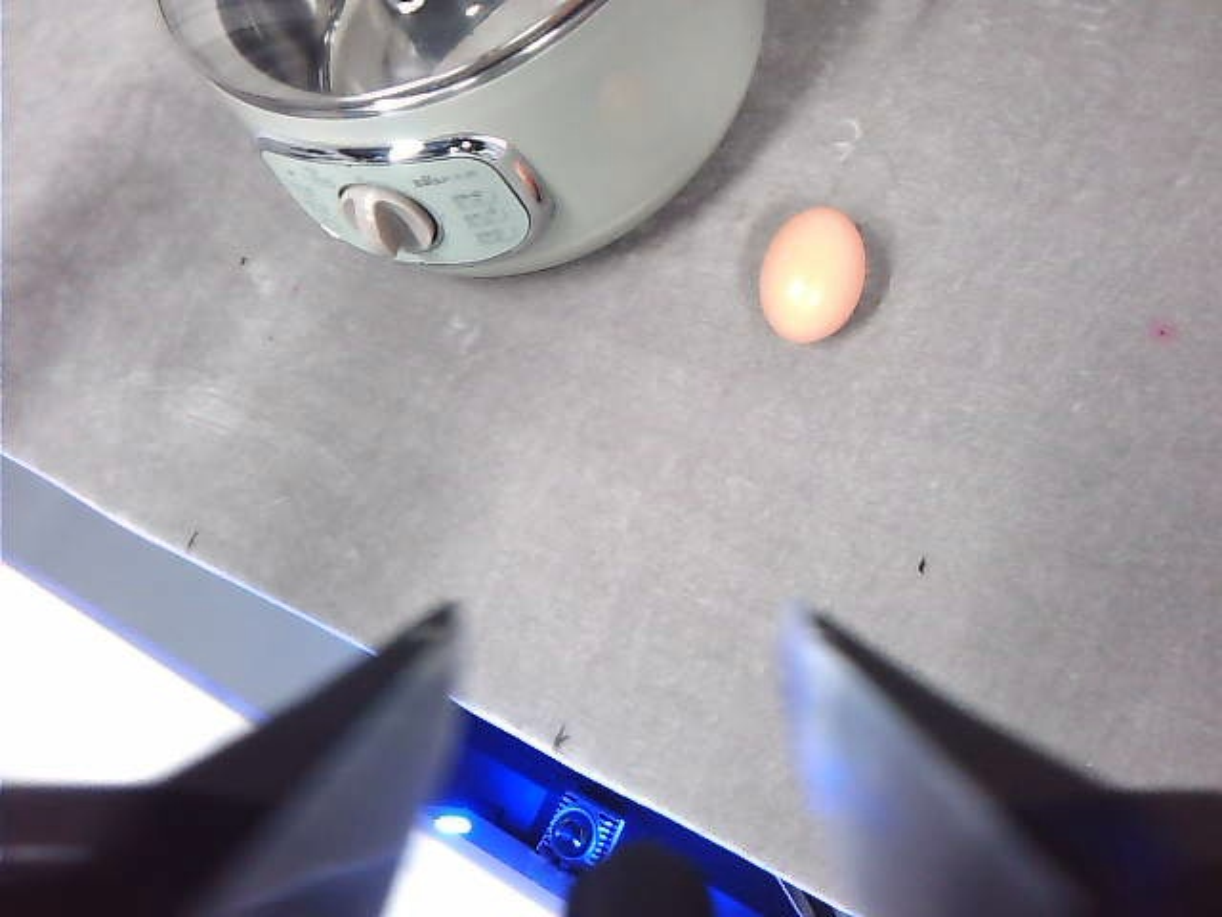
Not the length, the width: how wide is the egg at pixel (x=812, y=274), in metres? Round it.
Approx. 0.04 m.
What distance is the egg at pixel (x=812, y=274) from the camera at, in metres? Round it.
Approx. 0.35 m.
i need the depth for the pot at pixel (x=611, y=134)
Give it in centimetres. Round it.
Approx. 34 cm.
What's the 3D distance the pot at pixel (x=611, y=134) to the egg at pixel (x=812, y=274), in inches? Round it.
Approx. 4 in.
